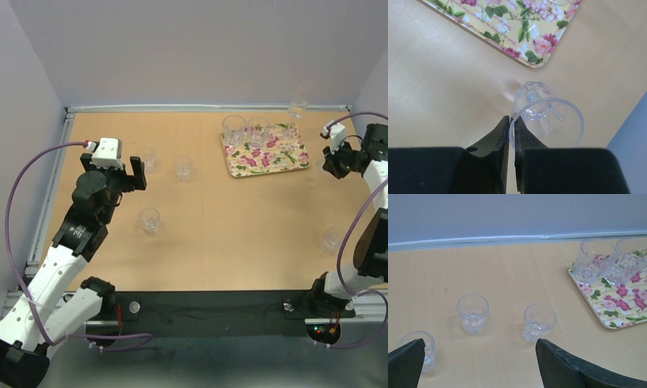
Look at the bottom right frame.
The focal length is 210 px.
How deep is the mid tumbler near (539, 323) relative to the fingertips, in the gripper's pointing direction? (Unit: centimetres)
The mid tumbler near (539, 323) is 19.8 centimetres ahead.

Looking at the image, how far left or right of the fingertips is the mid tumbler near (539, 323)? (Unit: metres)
Best guess: 0.119 metres right.

